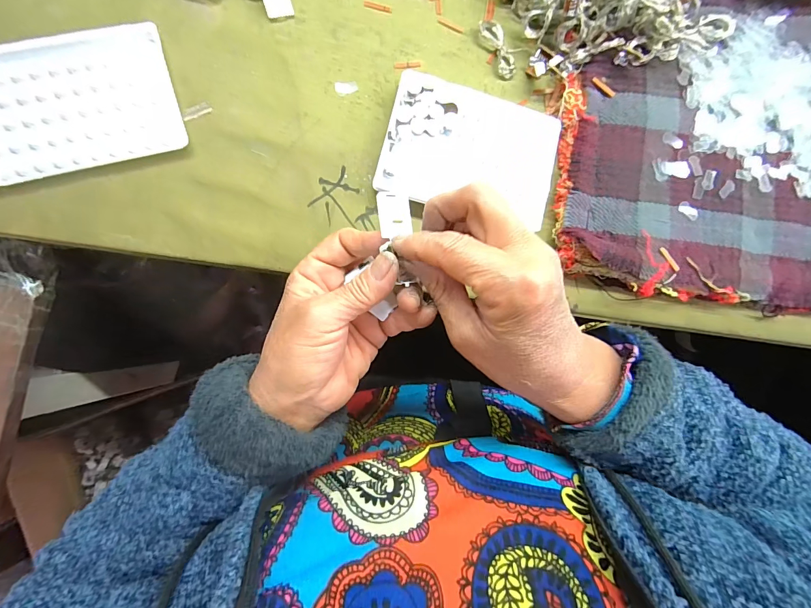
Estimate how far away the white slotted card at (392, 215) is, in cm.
22.4
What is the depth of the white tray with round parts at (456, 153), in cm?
28.5
